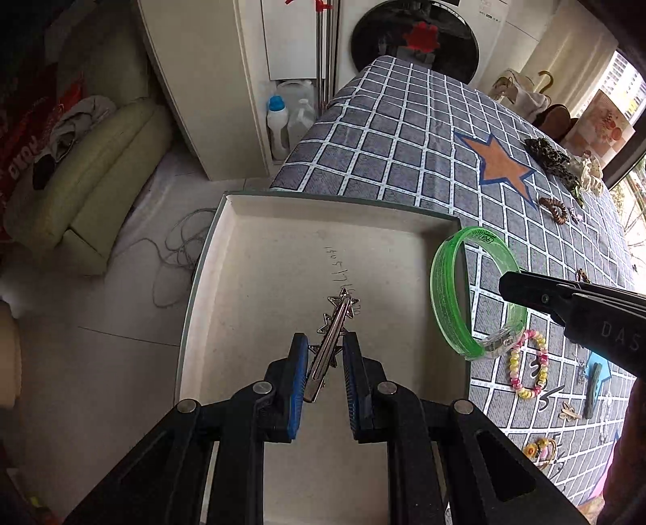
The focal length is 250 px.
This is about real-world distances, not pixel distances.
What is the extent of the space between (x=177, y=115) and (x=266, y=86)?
1.130 feet

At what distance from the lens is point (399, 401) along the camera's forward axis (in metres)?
0.068

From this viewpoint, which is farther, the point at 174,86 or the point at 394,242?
the point at 174,86

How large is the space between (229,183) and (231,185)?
0.015 m

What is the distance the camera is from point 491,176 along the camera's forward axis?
26.6 centimetres

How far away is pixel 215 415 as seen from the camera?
0.212 ft

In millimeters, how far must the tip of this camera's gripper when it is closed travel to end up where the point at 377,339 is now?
75

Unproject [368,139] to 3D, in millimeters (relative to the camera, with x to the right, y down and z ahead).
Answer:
(53, -169, 275)

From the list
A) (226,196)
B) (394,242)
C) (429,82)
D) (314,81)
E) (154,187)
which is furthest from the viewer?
(154,187)

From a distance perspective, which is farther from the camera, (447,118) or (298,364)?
(447,118)

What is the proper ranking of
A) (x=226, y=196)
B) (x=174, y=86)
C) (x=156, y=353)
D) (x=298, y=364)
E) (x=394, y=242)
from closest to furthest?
(x=298, y=364), (x=226, y=196), (x=394, y=242), (x=174, y=86), (x=156, y=353)

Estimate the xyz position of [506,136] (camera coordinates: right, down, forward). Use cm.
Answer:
(32.7, -25.2, 31.0)

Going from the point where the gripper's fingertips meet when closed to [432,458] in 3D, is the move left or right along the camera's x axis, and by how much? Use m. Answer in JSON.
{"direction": "right", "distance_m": 0.026}

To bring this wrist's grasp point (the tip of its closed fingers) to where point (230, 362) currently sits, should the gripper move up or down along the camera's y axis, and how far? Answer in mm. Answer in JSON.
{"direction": "down", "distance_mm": 36}

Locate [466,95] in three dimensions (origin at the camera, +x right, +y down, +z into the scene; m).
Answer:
(0.298, -0.380, 0.358)

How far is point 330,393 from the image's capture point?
176 mm

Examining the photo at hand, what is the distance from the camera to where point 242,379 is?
17.9cm

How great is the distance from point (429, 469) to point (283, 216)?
0.218 m

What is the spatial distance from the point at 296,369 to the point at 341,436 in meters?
0.121

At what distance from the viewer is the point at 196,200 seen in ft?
2.971

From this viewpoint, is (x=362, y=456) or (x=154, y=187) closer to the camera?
(x=362, y=456)

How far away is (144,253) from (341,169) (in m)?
0.945

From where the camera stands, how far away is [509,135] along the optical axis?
0.313m

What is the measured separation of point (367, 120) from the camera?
11.09 inches

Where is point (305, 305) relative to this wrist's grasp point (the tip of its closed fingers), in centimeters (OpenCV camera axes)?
(-1.6, -1.0, 7.0)

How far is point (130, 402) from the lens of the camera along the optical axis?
2.056 ft

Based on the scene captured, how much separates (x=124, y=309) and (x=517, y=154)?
1.253 metres
